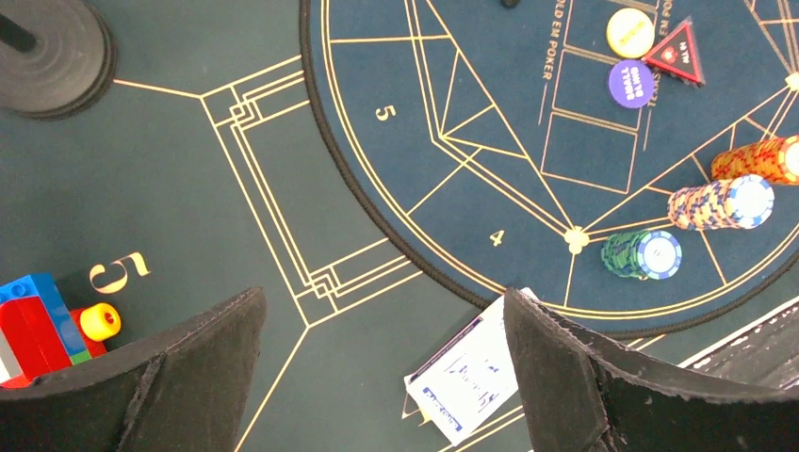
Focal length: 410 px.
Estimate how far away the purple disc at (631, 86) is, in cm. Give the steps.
True size: about 4.8 cm
Edges: (631, 59), (631, 108)
Size in the image = 108 - 59 = 49 px
Distance = focal length * true size / size in the image = 410 * 4.8 / 49 = 40.2 cm
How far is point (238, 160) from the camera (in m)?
0.345
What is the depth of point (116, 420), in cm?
6.9
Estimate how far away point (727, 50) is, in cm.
40.3
